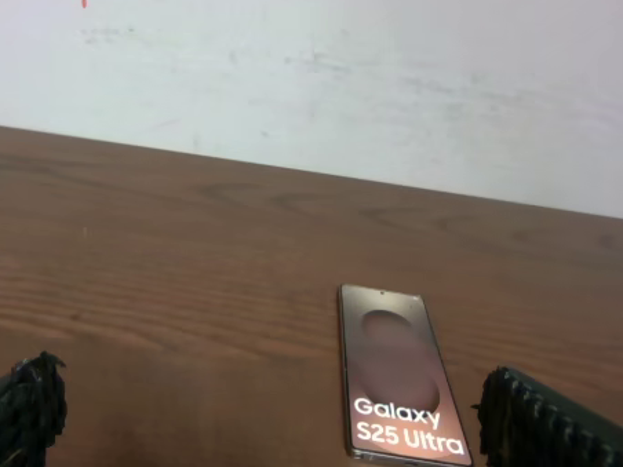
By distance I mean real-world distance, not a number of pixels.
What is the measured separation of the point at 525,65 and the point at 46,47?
1.926 ft

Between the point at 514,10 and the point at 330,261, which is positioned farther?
the point at 514,10

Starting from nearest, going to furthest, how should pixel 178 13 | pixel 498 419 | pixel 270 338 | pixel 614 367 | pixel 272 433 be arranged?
1. pixel 498 419
2. pixel 272 433
3. pixel 270 338
4. pixel 614 367
5. pixel 178 13

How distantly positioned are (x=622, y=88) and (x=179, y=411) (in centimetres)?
66.7

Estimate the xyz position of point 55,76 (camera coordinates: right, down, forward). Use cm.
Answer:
(-31.2, -19.2, 51.9)

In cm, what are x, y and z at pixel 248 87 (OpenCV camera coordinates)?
(-7.9, -18.3, 55.5)

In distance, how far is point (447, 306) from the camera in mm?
426

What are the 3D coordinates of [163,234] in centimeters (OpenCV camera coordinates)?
(-14.3, 0.1, 42.1)

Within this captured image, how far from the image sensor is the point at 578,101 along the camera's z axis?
2.027ft

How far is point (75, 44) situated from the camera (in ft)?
1.652

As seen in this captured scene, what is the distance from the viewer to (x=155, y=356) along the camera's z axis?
11.76 inches

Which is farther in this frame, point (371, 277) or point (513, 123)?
point (513, 123)

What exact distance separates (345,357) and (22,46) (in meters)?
0.507

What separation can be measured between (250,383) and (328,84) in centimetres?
39.7

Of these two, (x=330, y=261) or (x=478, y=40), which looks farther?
(x=478, y=40)

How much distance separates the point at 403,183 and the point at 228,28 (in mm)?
315

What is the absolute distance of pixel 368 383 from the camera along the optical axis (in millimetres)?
324

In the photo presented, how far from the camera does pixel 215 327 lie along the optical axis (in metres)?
0.336

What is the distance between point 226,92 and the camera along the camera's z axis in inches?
21.86

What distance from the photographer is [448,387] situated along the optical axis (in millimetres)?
337

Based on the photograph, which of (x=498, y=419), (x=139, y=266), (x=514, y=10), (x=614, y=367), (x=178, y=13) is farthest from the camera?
(x=514, y=10)

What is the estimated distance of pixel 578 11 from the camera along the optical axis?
557 millimetres

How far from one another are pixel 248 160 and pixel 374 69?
0.198m
